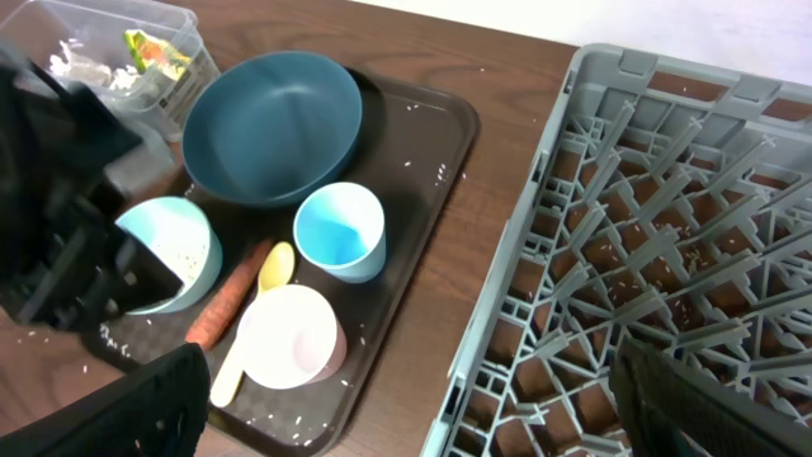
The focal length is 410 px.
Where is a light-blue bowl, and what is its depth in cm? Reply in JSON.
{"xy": [168, 222], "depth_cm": 43.5}
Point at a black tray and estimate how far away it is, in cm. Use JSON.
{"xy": [419, 128], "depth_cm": 47.4}
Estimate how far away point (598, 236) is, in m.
0.387
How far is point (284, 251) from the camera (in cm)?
41.6
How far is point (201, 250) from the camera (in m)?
0.431
